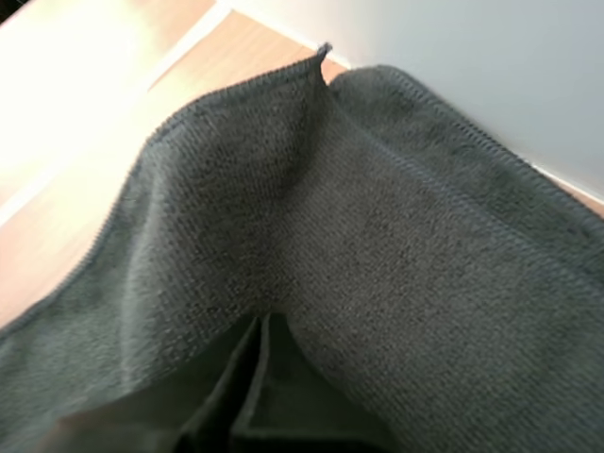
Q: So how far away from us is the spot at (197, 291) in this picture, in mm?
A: 119 mm
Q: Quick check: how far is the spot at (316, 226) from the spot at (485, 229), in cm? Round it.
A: 6 cm
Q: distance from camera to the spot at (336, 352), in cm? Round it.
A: 12 cm
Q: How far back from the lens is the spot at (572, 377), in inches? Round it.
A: 4 in
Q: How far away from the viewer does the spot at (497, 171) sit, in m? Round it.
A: 0.13 m
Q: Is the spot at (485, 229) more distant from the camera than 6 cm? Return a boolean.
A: True
